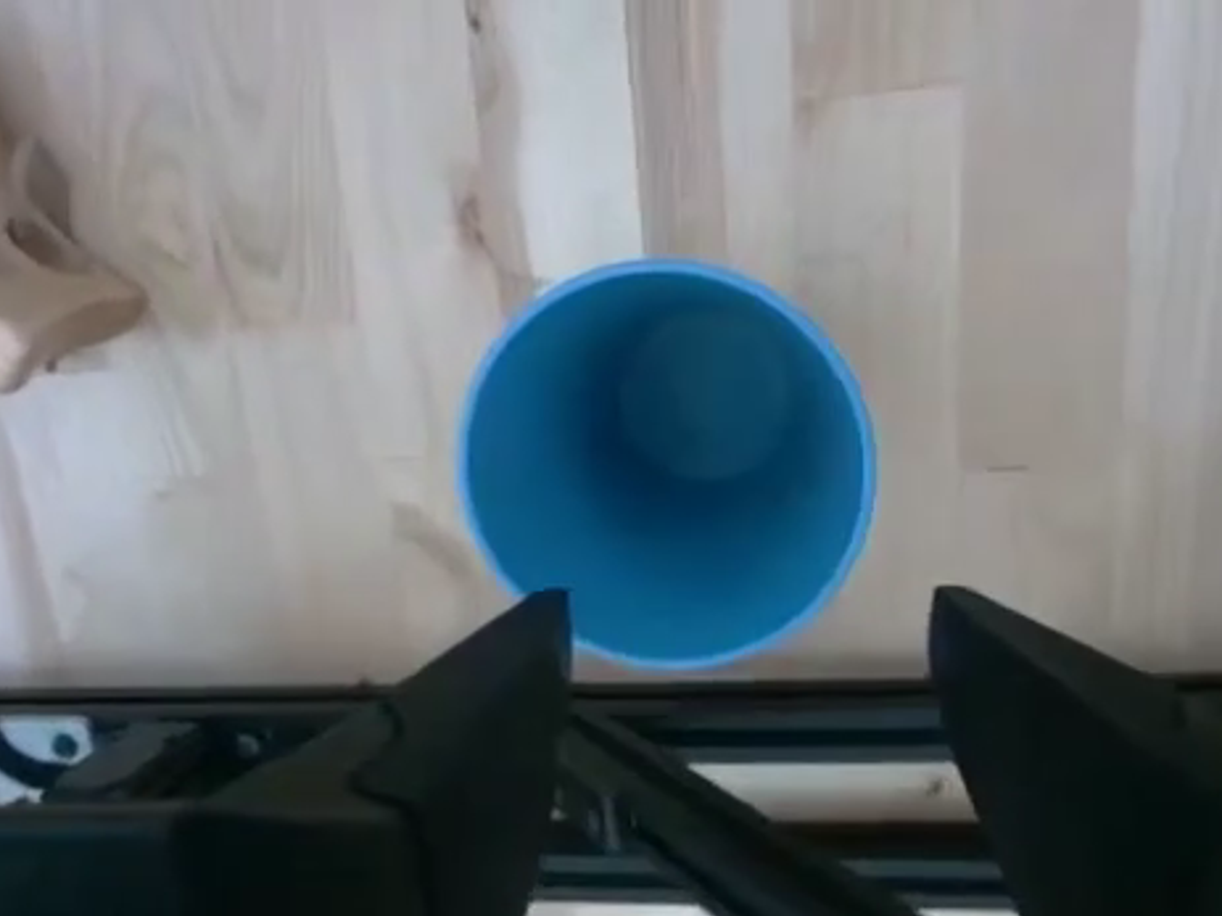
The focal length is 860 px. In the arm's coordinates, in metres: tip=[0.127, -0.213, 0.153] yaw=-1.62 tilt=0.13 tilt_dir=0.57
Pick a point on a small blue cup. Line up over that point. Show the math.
Small blue cup: at (666, 460)
Going straight down, the gripper lands at: (750, 422)
Error right in the image ~ -0.025 m
Error up in the image ~ -0.012 m
Image right, in the arm's axes = (cos(yaw), sin(yaw)) = (cos(-1.62), sin(-1.62)) = (-0.049, -0.999)
Image up, in the arm's axes = (-sin(yaw), cos(yaw)) = (0.999, -0.049)
Move = error right * image right + error up * image up = -0.025 * (-0.049, -0.999) + (-0.012) * (0.999, -0.049) = (-0.011, 0.026) m
New position = tip + move = (0.127, -0.213) + (-0.011, 0.026) = (0.116, -0.187) m
Distance to move = sqrt((-0.011)**2 + 0.026**2) = 0.028 m
Lined up to begin with (within 0.02 m)? 0.028 >= 0.02, so no
